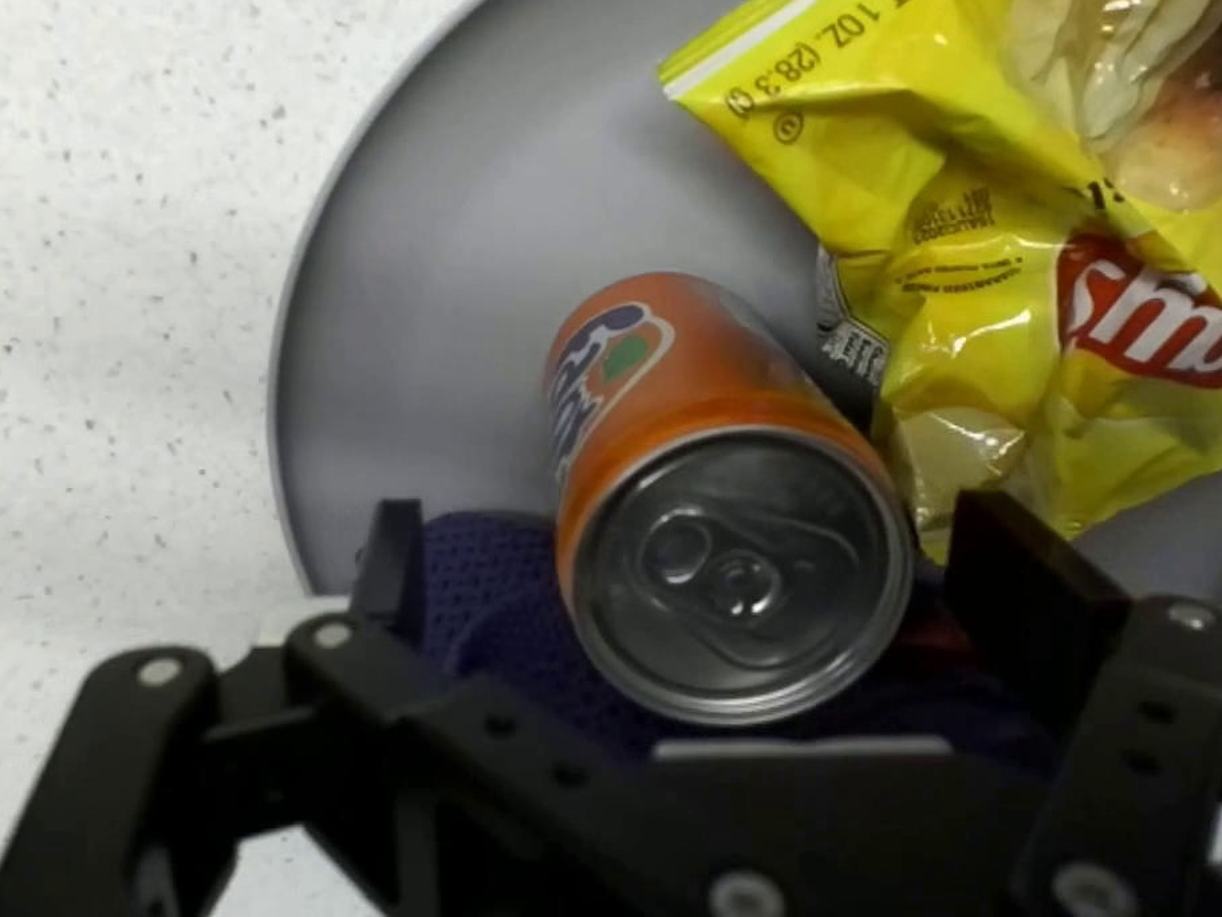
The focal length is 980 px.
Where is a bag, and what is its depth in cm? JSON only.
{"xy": [1017, 255], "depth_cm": 21.0}
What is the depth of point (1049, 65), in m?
0.198
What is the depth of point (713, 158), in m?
0.233
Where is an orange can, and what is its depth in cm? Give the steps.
Position in the image: (724, 494)
Endpoints: (559, 505), (897, 491)
Size in the image = √((897 - 559)² + (505 - 491)²) = 338 px
Physical size ≈ 5.2 cm
Distance = focal length × physical size / size in the image = 980 × 5.2 / 338 = 15.1 cm
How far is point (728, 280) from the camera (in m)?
0.244
